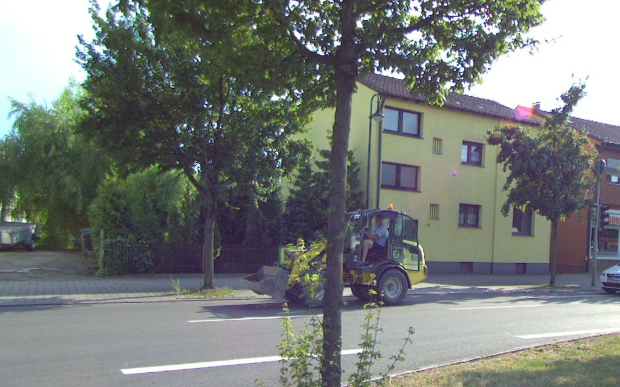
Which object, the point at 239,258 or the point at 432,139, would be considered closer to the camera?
the point at 239,258

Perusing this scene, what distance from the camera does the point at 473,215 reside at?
80.7 feet

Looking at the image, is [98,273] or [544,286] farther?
[544,286]

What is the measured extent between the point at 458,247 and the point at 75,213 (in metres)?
17.9

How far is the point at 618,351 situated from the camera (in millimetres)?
6797

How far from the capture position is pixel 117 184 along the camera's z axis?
23.6m

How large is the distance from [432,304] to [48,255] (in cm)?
1488

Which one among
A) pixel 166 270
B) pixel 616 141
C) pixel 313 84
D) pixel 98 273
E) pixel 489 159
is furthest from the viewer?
pixel 616 141

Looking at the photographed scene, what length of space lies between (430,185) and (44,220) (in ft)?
57.5

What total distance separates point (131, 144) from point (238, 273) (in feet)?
19.2

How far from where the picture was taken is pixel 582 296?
50.0 ft

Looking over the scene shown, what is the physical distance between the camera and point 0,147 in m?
24.0

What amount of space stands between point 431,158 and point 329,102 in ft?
68.5

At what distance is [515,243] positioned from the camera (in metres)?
25.3

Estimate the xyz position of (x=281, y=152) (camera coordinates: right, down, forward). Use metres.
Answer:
(-0.77, -1.09, 15.58)

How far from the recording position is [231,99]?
388 cm

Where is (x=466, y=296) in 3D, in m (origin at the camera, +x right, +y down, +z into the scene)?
(4.30, 2.72, 14.29)

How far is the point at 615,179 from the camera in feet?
94.2

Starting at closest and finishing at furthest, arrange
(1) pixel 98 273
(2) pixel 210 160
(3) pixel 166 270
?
(2) pixel 210 160
(1) pixel 98 273
(3) pixel 166 270

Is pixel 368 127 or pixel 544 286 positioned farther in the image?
pixel 368 127

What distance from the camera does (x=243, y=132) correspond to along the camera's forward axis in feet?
52.6

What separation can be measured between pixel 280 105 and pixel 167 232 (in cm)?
1615

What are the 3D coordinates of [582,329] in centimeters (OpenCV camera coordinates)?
(484, 231, 902)
